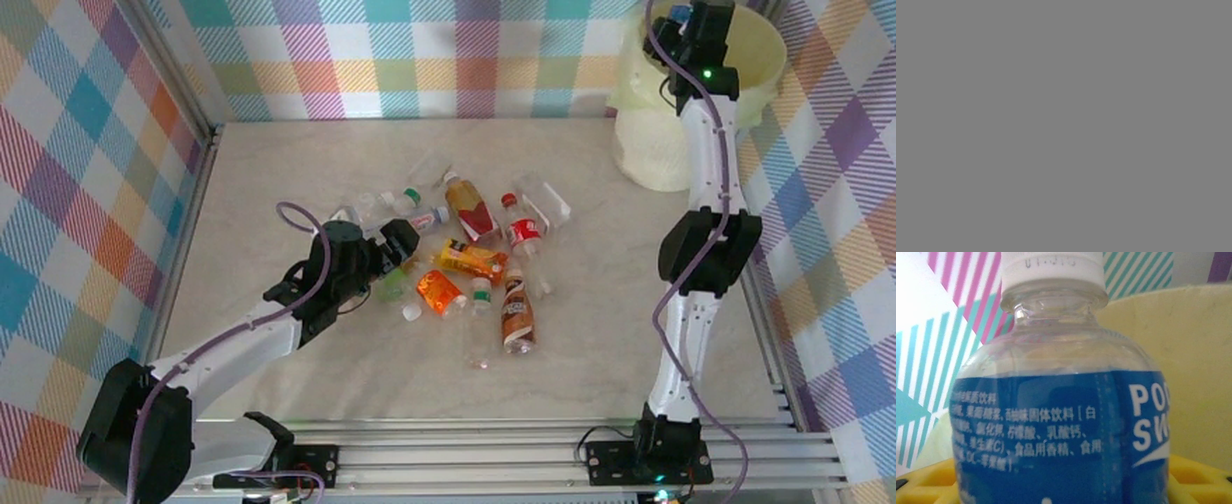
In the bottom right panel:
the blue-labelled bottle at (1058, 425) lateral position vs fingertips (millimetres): left 2
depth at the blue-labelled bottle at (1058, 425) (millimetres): 45
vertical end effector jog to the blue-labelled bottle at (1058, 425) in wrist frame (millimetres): up 43
